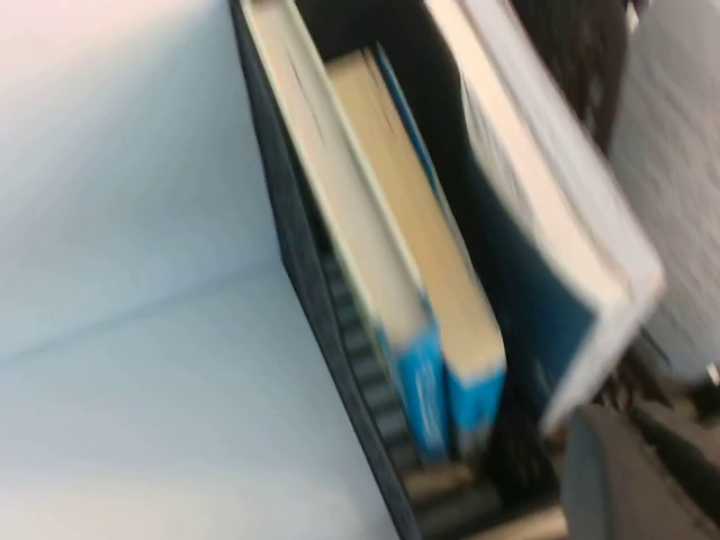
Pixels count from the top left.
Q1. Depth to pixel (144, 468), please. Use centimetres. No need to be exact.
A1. I'd estimate 49 cm.

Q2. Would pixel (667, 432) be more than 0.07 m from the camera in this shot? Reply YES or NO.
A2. YES

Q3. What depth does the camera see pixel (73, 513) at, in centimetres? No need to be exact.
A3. The camera is 48 cm from pixel (73, 513).

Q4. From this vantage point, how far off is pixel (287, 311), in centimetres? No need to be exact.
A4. 56 cm from the camera.

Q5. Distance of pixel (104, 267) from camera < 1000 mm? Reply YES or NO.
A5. YES

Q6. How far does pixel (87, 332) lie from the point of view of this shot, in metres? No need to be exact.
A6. Approximately 0.54 m.

